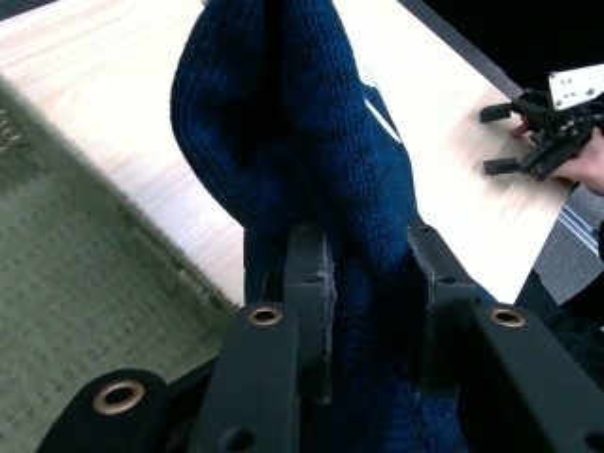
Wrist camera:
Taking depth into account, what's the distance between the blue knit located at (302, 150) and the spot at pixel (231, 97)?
0.8 inches.

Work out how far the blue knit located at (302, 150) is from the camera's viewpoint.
3.7 inches.

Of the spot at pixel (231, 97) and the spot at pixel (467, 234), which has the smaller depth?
The spot at pixel (231, 97).

